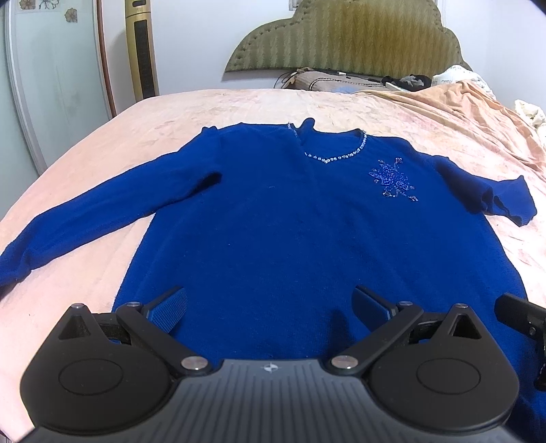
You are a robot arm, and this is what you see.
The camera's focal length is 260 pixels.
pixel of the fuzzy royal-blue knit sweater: (x=273, y=232)
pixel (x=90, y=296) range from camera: 6.6 in
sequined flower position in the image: (x=392, y=182)
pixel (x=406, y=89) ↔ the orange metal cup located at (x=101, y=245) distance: No orange metal cup visible
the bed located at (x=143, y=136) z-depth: 16.2 in
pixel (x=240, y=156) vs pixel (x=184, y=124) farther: Pixel (x=184, y=124)
